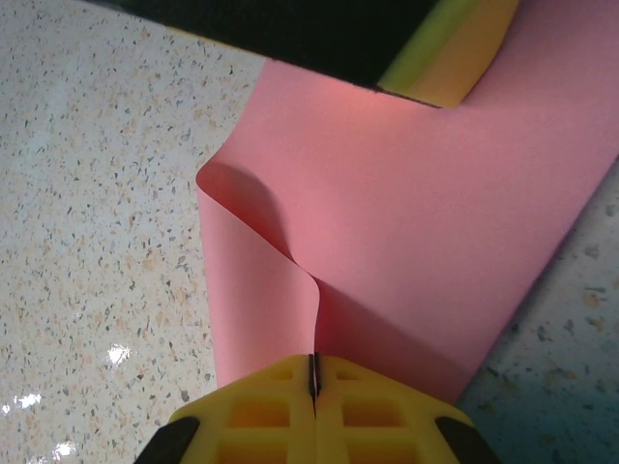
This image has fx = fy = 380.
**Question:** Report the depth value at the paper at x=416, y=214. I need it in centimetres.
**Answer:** 8.9 cm.

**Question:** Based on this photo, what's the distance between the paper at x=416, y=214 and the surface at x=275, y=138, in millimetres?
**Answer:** 49 mm.

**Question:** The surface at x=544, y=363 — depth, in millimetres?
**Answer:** 73 mm.

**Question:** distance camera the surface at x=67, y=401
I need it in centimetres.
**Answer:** 15.3 cm.

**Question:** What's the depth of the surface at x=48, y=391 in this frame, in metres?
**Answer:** 0.161 m.

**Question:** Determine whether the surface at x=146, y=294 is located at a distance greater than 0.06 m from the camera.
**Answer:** Yes.

